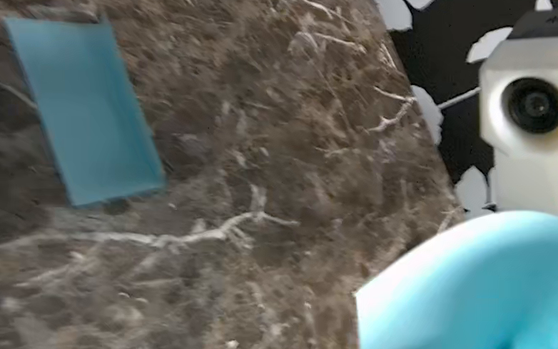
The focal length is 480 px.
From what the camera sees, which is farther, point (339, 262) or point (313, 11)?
point (313, 11)

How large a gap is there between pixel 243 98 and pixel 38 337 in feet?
0.79

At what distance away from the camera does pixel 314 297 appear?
44.0 cm

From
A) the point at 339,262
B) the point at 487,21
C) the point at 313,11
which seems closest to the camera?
the point at 339,262

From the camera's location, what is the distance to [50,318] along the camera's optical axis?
0.31 m

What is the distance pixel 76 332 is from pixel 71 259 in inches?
1.54

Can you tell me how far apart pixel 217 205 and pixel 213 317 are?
0.08 meters

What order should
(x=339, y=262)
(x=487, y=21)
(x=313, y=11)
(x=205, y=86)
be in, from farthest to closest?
(x=487, y=21) > (x=313, y=11) > (x=339, y=262) > (x=205, y=86)

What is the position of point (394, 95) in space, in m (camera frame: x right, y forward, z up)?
(0.170, 0.686, 0.108)

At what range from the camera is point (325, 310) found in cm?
44.3

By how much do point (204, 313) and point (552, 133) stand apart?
29.0 cm

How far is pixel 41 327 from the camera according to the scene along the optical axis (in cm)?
30.4

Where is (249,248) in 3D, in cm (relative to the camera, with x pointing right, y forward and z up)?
(-1.9, 41.3, -5.5)

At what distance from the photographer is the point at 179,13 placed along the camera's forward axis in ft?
1.50

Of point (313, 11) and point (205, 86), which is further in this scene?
point (313, 11)

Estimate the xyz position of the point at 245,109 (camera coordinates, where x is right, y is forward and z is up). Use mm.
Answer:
(-25, 467, 56)

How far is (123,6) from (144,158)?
0.12 metres

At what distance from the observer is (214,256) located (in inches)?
15.33

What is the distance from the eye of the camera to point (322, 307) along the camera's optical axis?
0.44 m

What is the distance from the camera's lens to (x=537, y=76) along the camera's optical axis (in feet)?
0.39

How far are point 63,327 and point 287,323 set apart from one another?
0.16m

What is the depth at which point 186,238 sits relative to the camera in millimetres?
379

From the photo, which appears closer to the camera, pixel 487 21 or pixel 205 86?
pixel 205 86
